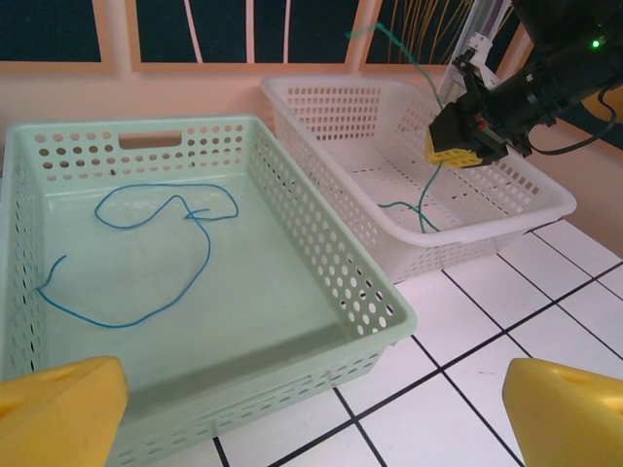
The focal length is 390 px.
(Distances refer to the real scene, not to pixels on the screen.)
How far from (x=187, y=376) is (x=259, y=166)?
0.27 meters

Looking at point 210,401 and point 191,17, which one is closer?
point 210,401

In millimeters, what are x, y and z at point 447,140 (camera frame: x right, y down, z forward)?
(153, -106, 427)

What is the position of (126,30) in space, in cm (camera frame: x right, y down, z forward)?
(-20.8, -23.2, 43.1)

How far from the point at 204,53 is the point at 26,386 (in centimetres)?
49.9

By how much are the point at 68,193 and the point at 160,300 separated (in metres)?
0.18

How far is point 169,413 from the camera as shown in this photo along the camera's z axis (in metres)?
0.20

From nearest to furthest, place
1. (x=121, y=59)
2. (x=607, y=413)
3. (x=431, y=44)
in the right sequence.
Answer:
(x=607, y=413)
(x=121, y=59)
(x=431, y=44)

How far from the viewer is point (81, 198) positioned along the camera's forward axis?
41.9 cm

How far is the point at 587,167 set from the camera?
0.61 meters

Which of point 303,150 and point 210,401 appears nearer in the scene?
point 210,401

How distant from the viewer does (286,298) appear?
1.221ft

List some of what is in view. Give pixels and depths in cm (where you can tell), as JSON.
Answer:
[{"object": "green cable", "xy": [419, 208]}, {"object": "pale green basket", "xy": [78, 129], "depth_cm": 39.1}]

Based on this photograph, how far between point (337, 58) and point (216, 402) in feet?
1.79

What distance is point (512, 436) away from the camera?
1.022 feet

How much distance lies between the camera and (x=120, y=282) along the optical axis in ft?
1.14

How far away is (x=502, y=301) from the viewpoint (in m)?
0.43

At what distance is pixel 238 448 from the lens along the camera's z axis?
0.27 meters
